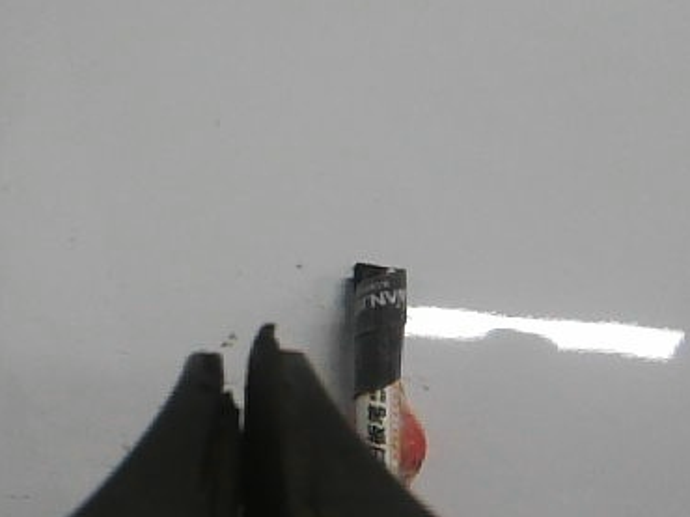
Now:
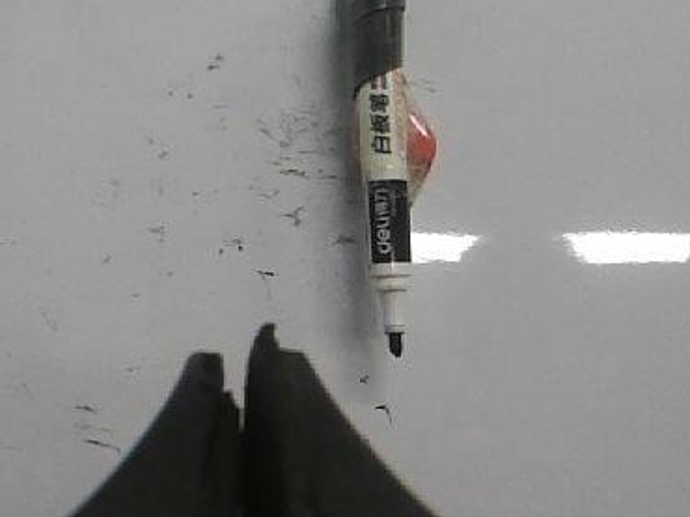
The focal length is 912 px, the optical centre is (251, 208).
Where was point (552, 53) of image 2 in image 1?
[538, 365]
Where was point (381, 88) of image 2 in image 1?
[379, 401]
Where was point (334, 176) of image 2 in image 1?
hidden
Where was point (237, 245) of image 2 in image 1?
out of view
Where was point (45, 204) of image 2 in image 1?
[59, 462]
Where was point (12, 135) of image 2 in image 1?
[34, 393]
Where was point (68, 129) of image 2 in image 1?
[87, 392]
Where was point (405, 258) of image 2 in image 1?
out of view
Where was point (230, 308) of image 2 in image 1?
out of view
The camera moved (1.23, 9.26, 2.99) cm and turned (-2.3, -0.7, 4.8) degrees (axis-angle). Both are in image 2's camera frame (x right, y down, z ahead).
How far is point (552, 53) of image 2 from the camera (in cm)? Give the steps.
In image 1: (538, 365)
Lens distortion: small
With the camera's turn undone = (538, 365) rotated by (2.3, 0.7, -4.8) degrees = (559, 303)
Shift in y = 303 - 53 = 250 px
Pixels from centre = 303 - 208 = 95 px
Depth = (focal length · move down - pixels from centre · move ahead) / shift = (912 · 9.26 - 95 · 2.99) / 250 = (8445.12 - 284.05) / 250 = 8161.07 / 250 = 32.6 cm
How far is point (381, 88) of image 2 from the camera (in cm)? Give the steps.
In image 1: (379, 401)
Lens distortion: small
With the camera's turn undone = (379, 401) rotated by (2.3, 0.7, -4.8) degrees = (403, 352)
Shift in y = 352 - 88 = 264 px
Pixels from centre = 352 - 208 = 144 px
Depth = (focal length · move down - pixels from centre · move ahead) / shift = (912 · 9.26 - 144 · 2.99) / 264 = (8445.12 - 430.56) / 264 = 8014.56 / 264 = 30.4 cm
